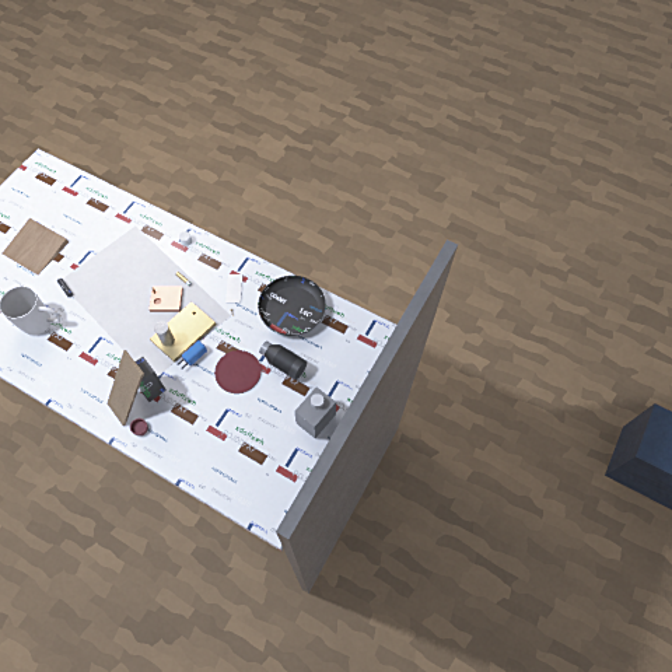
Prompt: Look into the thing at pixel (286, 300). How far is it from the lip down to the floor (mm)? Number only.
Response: 22

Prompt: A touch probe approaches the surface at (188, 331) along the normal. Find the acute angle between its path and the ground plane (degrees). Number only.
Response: 90

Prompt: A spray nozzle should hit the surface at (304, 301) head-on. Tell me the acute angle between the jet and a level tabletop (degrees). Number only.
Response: 90

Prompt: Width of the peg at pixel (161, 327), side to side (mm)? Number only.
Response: 28

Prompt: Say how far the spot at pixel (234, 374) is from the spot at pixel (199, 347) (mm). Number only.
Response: 90

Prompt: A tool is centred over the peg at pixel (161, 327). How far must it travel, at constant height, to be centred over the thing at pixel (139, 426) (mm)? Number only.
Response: 191

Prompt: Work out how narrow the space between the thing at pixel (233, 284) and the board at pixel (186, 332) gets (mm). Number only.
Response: 50

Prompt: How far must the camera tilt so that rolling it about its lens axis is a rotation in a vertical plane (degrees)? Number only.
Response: 64

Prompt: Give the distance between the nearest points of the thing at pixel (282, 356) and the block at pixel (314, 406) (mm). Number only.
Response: 57

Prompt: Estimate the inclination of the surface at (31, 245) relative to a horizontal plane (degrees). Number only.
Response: 9

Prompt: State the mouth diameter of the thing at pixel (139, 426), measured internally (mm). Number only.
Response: 29

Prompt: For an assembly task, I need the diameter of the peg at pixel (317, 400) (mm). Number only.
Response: 24

